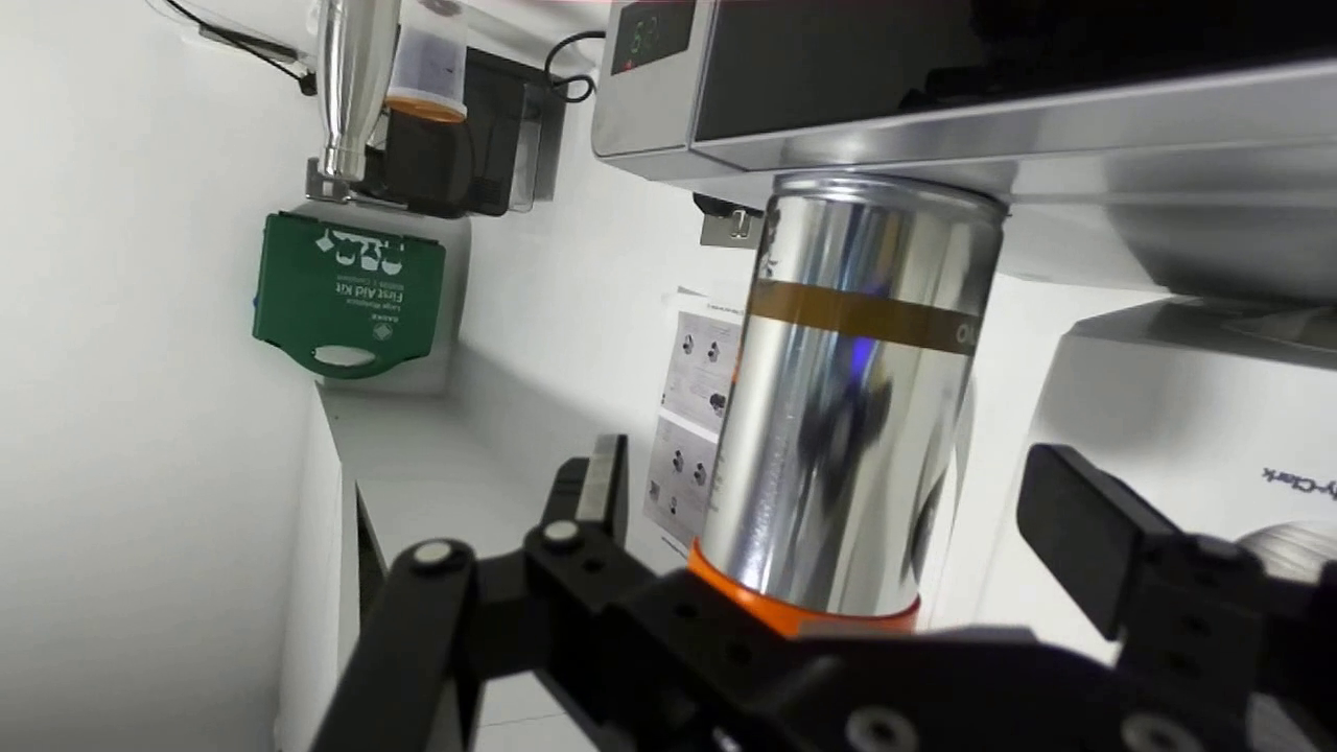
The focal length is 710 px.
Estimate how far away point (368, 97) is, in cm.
71.5
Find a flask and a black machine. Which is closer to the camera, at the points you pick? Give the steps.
Flask: pixel (354, 77), depth: about 70.4 cm
Black machine: pixel (439, 136), depth: about 110.2 cm
Comparison: 70.4 < 110.2
Answer: flask
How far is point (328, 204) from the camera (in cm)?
155.4
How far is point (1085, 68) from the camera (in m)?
0.118
